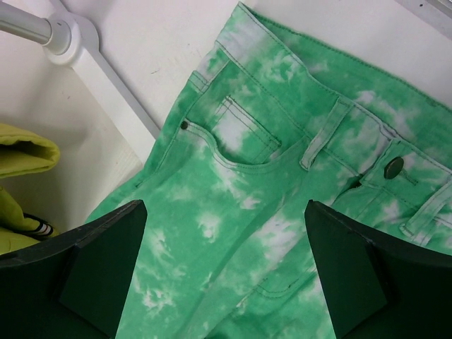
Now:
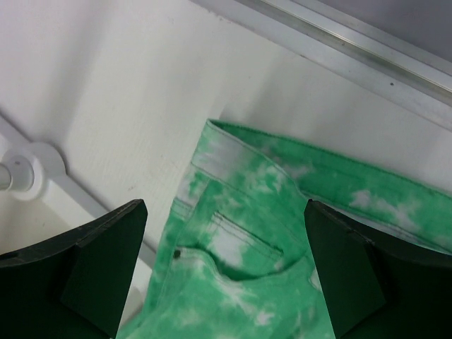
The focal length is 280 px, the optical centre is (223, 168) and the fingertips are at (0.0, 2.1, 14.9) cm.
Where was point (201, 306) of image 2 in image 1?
[195, 186]
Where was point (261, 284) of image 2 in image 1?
[254, 171]
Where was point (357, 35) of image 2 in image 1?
out of view
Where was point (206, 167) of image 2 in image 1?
[228, 47]
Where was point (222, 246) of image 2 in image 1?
[226, 130]
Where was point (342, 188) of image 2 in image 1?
[350, 86]
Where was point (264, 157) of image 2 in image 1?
[283, 46]
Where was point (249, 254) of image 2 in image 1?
[249, 140]
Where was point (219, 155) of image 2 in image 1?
[242, 38]
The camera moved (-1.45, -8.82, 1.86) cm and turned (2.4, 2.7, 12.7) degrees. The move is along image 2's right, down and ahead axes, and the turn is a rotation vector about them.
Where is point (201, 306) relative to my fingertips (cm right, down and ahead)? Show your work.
Same point in image 1: (195, 186)
Lens distortion: small
With the camera's turn undone = (195, 186) rotated by (-2.4, -2.7, -12.7) degrees = (188, 205)
Parallax in y = 205 − 306 = -101 px
Pixels from centre = 205 − 168 = 37 px
Depth = (focal length × move down − pixels from centre × move ahead) ÷ parallax = (280 × (-8.82) − 37 × 1.86) ÷ (-101) = (-2469.6 − 68.82) ÷ (-101) = -2538.42 ÷ (-101) = 25.1 cm
Right of the camera = (x − centre x) × depth ÷ focal length = (201 − 223) × 25.1 ÷ 280 = -2.0 cm
Down from the camera = (y − centre y) × depth ÷ focal length = (306 − 168) × 25.1 ÷ 280 = 12.4 cm
Offset = (right, down, depth) − fingertips = (-2.0, 12.4, 25.1) − (0.0, 2.1, 14.9) = (-2.0, 10.3, 10.2) cm
Between the fingers? no
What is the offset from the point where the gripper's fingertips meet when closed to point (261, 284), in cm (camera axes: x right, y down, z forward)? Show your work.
Same point in image 1: (254, 171)
Lens distortion: small
With the camera's turn undone = (254, 171) rotated by (-2.4, -2.7, -12.7) degrees = (242, 177)
Parallax in y = 177 − 284 = -107 px
Pixels from centre = 177 − 168 = 9 px
Depth = (focal length × move down − pixels from centre × move ahead) ÷ parallax = (280 × (-8.82) − 9 × 1.86) ÷ (-107) = (-2469.6 − 16.74) ÷ (-107) = -2486.34 ÷ (-107) = 23.2 cm
Right of the camera ≈ 3.2 cm
Down from the camera ≈ 9.8 cm
Offset = (right, down, depth) − fingertips = (3.2, 9.8, 23.2) − (0.0, 2.1, 14.9) = (3.2, 7.7, 8.3) cm
Between the fingers? no
